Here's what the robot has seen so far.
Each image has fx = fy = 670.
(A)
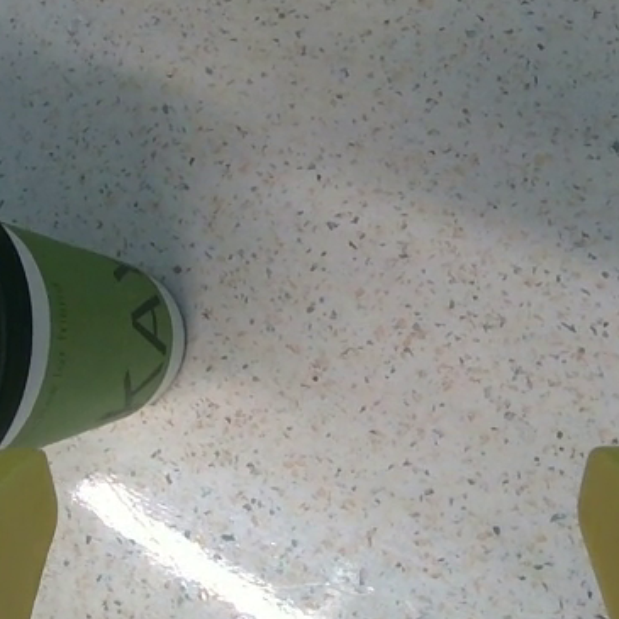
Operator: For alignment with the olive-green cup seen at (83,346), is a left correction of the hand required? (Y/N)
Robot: Y.
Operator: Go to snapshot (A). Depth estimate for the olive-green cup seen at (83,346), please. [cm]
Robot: 20.0 cm.
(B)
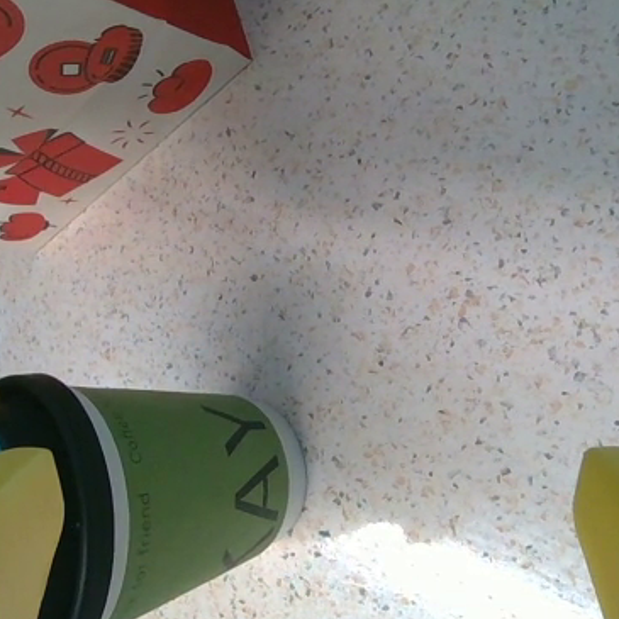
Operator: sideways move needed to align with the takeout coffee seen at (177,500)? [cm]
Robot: 4.3 cm to the left.
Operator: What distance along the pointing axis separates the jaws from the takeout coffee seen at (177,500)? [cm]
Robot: 8.2 cm.
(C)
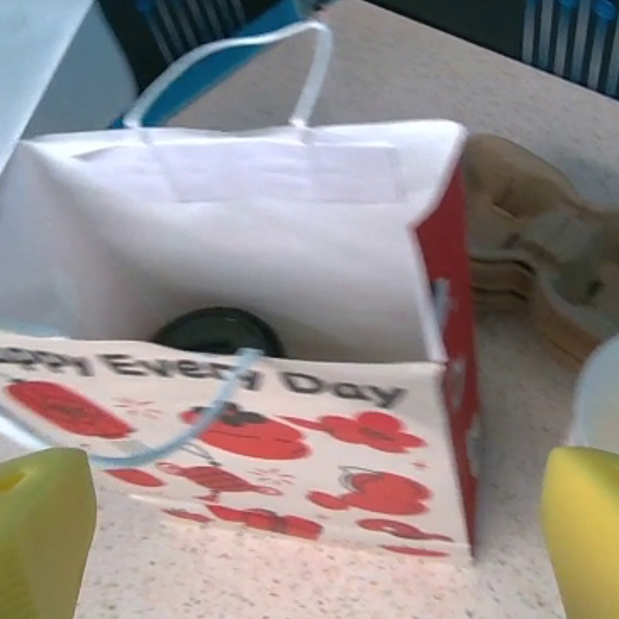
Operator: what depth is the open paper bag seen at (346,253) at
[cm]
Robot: 35.0 cm.
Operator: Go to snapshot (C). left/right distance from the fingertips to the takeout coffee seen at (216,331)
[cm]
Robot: 5.5 cm to the left.
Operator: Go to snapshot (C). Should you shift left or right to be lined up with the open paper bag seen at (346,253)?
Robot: Right.
